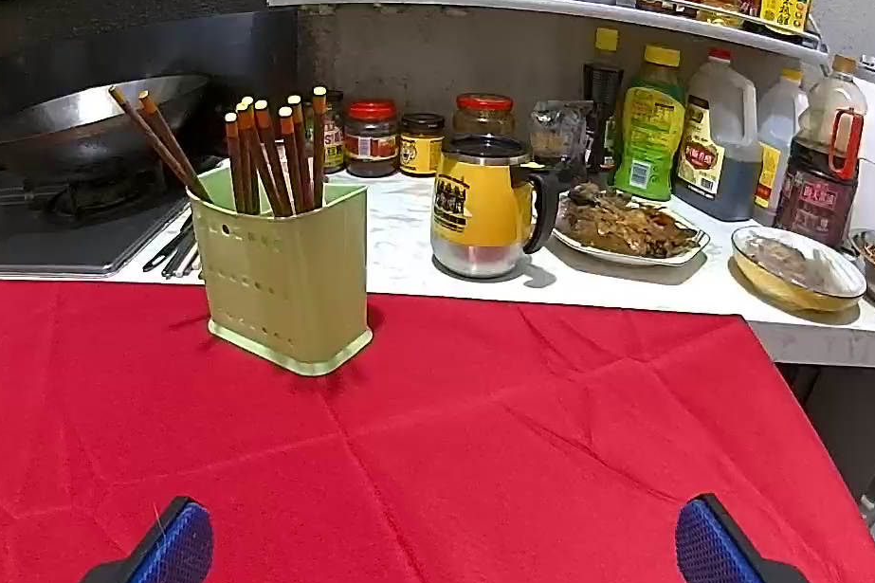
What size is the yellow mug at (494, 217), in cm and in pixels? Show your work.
Actual size ≈ 14.3 cm
Endpoints: (490, 277), (500, 136)
Size in the image = √((500 - 490)² + (277 - 136)²) = 141 px
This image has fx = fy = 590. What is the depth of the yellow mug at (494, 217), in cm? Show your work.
Distance from the camera = focal length · actual size / size in the image = 590 · 14.3 / 141 = 59.8 cm
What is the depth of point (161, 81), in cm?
79.2
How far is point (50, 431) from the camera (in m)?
0.369
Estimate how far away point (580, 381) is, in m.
0.454
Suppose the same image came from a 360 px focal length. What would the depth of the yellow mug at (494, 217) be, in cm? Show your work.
Distance from the camera = focal length · actual size / size in the image = 360 · 14.3 / 141 = 36.5 cm
